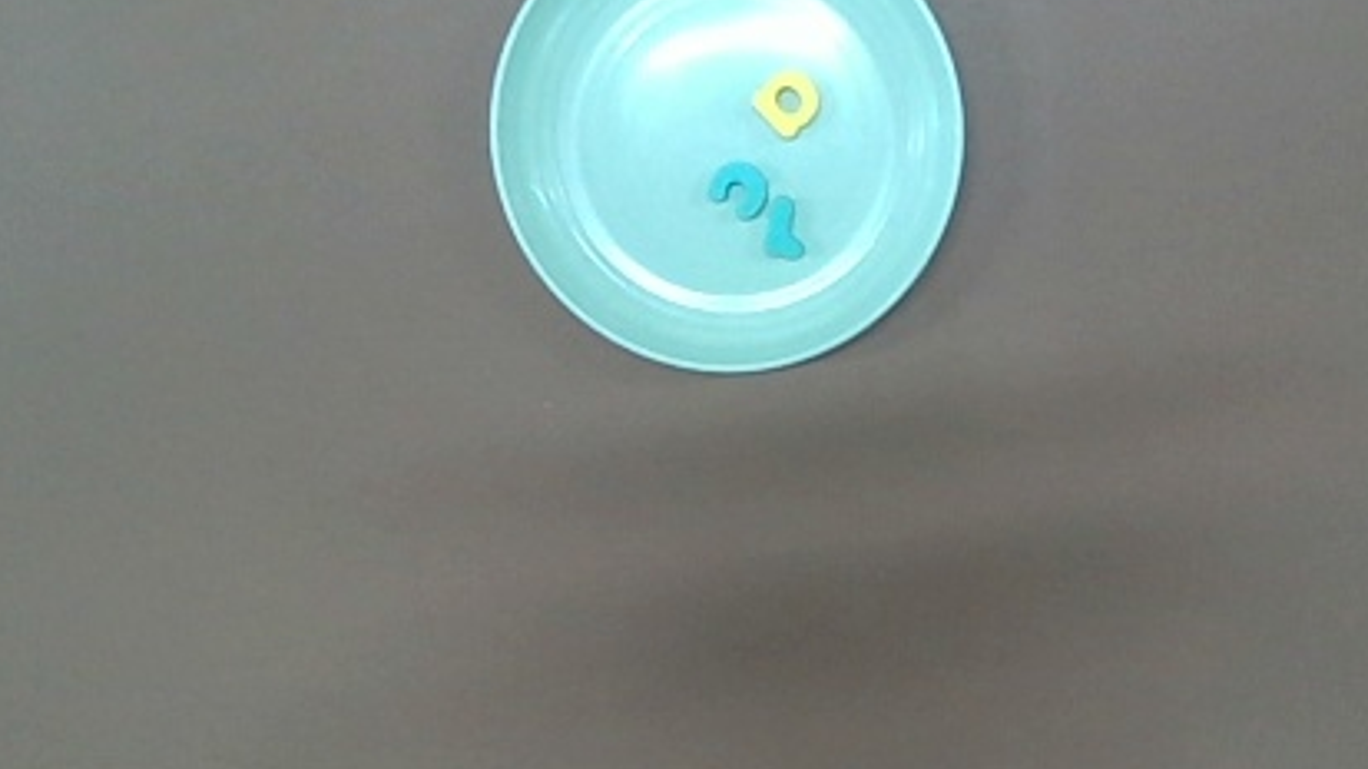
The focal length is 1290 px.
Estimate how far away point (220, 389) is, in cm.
59.0
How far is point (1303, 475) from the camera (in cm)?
58.0
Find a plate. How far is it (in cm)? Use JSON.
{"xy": [723, 91], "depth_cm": 55.0}
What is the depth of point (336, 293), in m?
0.58
